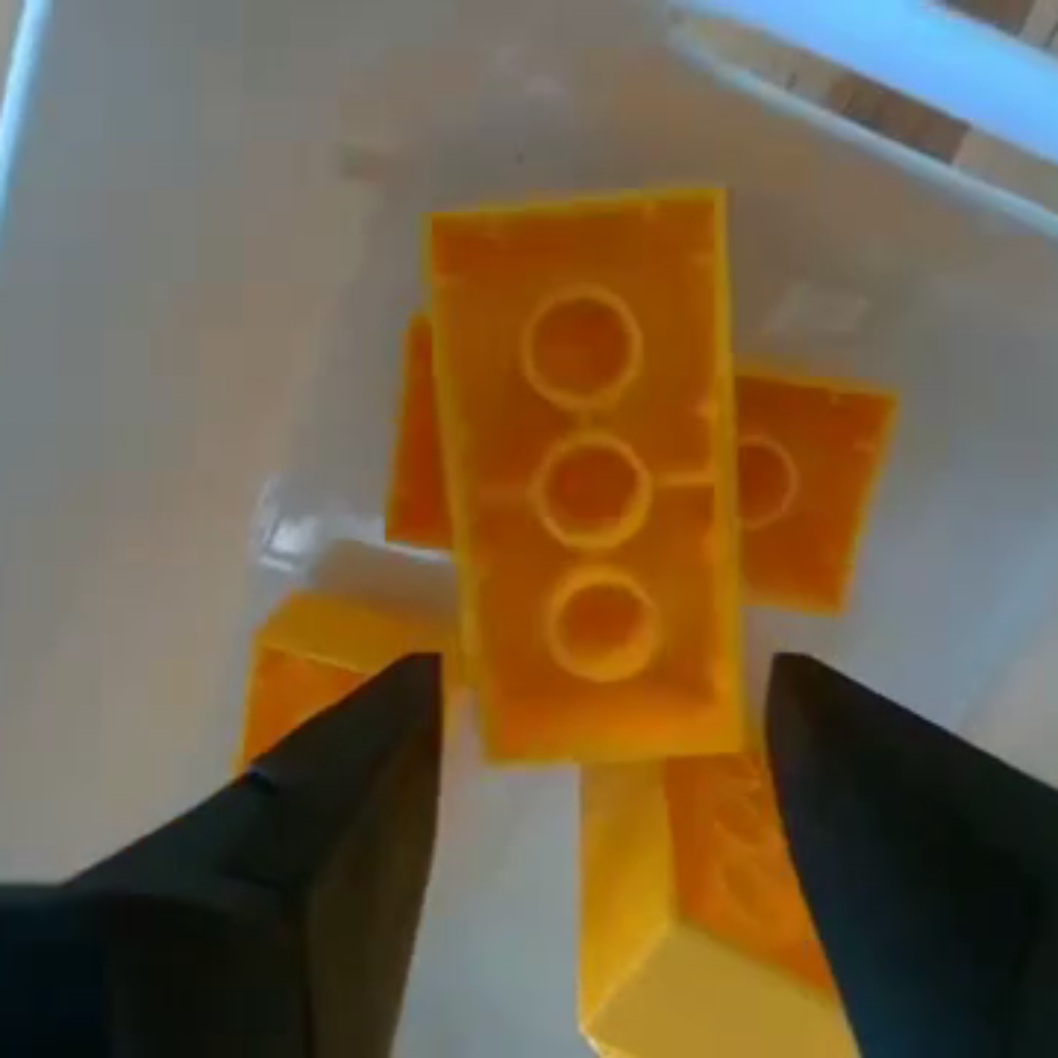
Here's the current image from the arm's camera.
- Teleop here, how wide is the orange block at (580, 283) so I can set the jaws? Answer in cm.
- Something like 2.9 centimeters.
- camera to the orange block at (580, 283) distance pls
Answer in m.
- I'd say 0.099 meters.
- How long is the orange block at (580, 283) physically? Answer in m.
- I'd put the orange block at (580, 283) at 0.059 meters.
